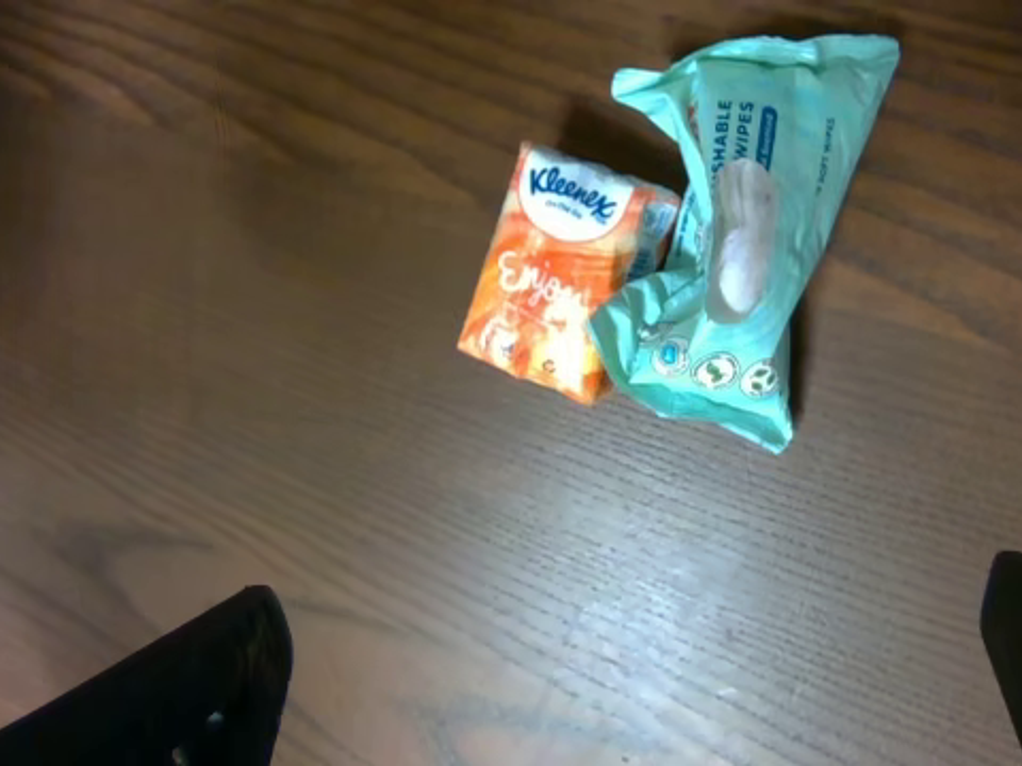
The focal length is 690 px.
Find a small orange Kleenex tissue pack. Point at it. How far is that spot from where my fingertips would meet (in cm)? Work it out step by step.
Where the fingertips would meet: at (614, 633), depth ≈ 9.5 cm
Small orange Kleenex tissue pack: at (558, 271), depth ≈ 21.6 cm
Forward = object depth - fingertip depth = 21.6 - 9.5 = 12.1 cm
Right of the fingertips ≈ -1.7 cm
Down from the fingertips ≈ -6.9 cm
Straight-line distance = √(forward² + right² + down²) = √(12.1² + (-1.7)² + (-6.9)²) = 14.0 cm
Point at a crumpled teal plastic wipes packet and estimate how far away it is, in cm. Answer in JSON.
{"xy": [739, 235], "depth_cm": 19.0}
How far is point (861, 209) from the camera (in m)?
0.220
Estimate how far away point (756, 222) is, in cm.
18.9
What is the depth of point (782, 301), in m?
0.198
